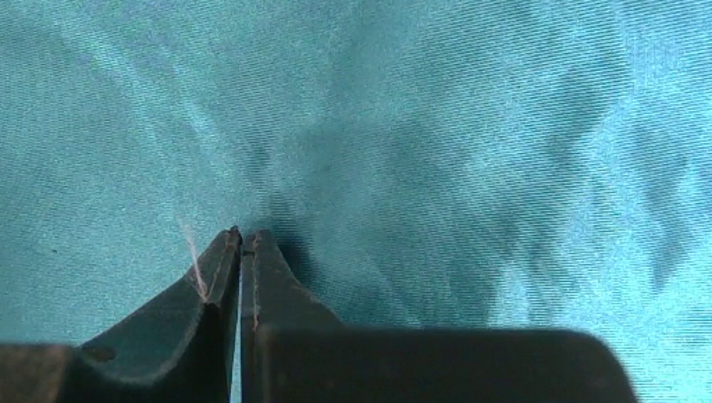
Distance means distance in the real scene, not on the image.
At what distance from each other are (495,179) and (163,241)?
8.4cm

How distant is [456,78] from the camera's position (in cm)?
13.4

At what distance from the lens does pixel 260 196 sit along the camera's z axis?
5.82 inches

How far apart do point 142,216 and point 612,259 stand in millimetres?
112

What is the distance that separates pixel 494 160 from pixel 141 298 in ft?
0.324

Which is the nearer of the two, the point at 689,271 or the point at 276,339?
the point at 276,339

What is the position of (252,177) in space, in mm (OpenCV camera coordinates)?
(-26, -6, 147)

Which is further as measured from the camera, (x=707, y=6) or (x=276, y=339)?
(x=707, y=6)

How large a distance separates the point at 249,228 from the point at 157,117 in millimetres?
36

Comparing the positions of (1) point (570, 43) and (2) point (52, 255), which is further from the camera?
(2) point (52, 255)

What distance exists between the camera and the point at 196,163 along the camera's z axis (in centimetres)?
14.8

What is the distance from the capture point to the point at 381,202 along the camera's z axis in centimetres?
14.5

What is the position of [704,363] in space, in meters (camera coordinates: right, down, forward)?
(0.074, 0.034, 0.142)

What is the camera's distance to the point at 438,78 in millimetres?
134

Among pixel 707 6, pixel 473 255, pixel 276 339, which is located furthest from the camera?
pixel 473 255

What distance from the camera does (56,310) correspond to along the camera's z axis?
0.548 feet

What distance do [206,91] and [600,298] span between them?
10.1 cm

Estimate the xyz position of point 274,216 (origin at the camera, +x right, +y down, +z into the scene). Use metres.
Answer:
(-0.021, 0.004, 0.149)

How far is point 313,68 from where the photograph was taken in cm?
13.7

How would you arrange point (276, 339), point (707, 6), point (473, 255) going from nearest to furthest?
point (276, 339) → point (707, 6) → point (473, 255)

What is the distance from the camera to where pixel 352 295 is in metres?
0.151

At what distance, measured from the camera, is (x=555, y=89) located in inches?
5.18

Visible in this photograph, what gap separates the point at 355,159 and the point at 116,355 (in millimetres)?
82
